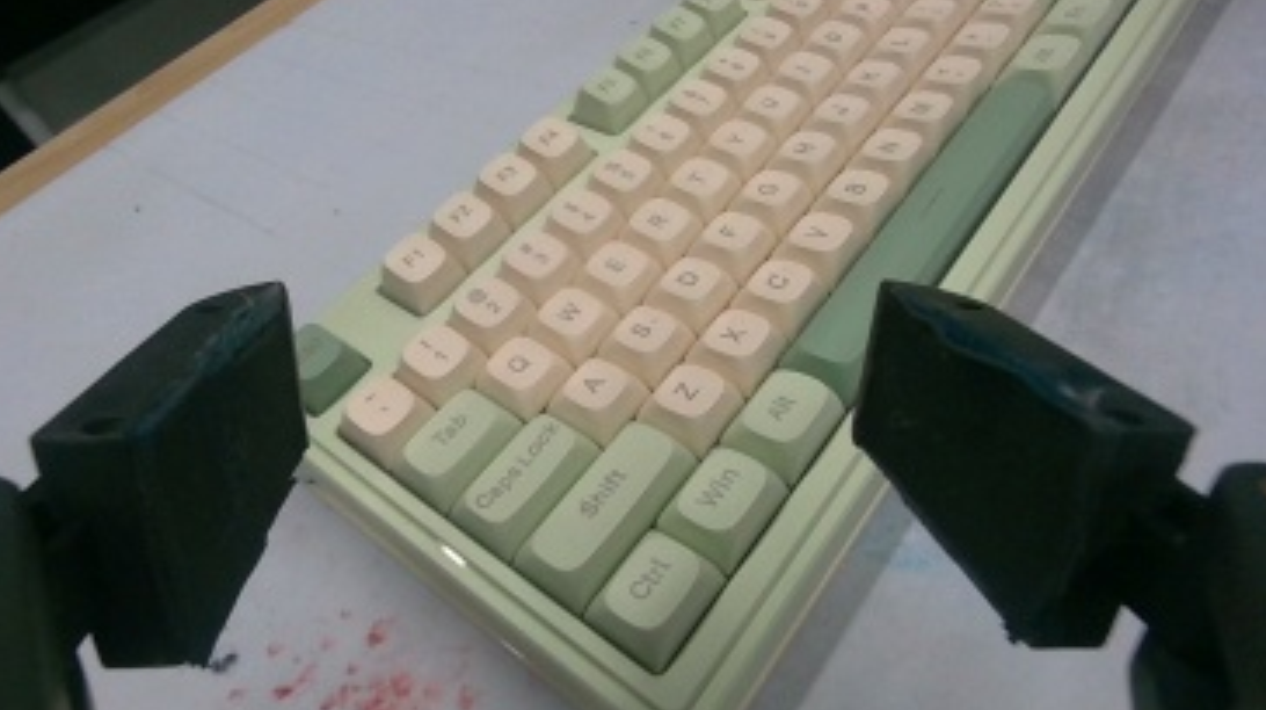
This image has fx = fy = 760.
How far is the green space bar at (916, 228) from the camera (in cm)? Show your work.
Physical size ~ 1.7 cm
Edge pixels: (894, 212), (953, 255)
Size in pixels = sqrt((953 - 894)**2 + (255 - 212)**2) = 73 px
Depth = focal length * physical size / size in pixels = 760 * 1.7 / 73 = 17.7 cm
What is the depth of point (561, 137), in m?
0.222
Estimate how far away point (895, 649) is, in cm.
15.1
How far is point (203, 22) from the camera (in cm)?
159.5
